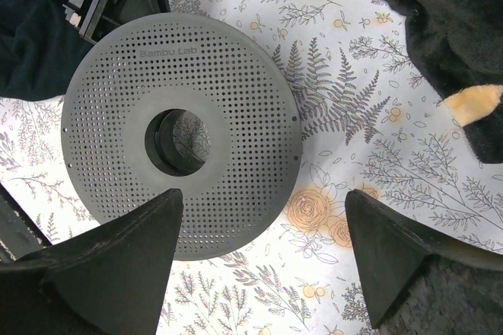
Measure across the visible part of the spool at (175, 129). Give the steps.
Physical size ≈ 19.7 cm
Endpoints: (72, 78), (293, 188)
Size in the image = sqrt((293 - 72)^2 + (188 - 78)^2) = 247 px
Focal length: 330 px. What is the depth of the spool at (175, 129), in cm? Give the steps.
Distance from the camera = focal length * physical size / size in the image = 330 * 19.7 / 247 = 26.3 cm
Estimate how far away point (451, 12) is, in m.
0.26
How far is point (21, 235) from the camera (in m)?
0.40
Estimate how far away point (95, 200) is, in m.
0.28
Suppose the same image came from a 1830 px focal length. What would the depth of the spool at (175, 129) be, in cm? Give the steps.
Distance from the camera = focal length * physical size / size in the image = 1830 * 19.7 / 247 = 146.0 cm
